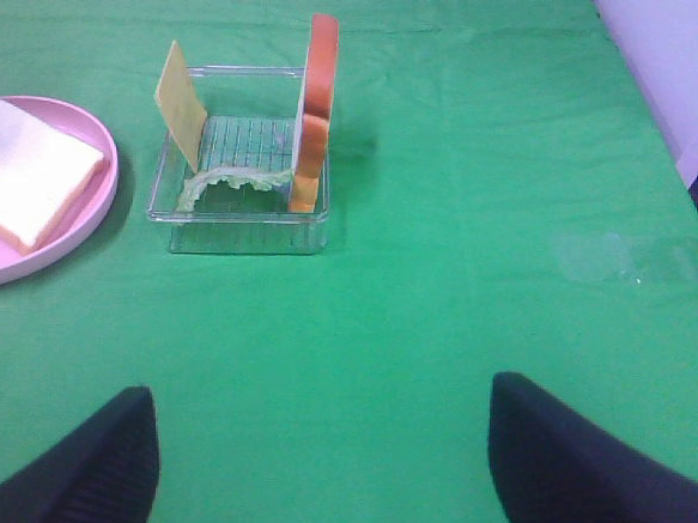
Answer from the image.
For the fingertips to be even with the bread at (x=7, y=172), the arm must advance 37cm.
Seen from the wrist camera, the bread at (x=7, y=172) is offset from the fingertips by 23cm to the left.
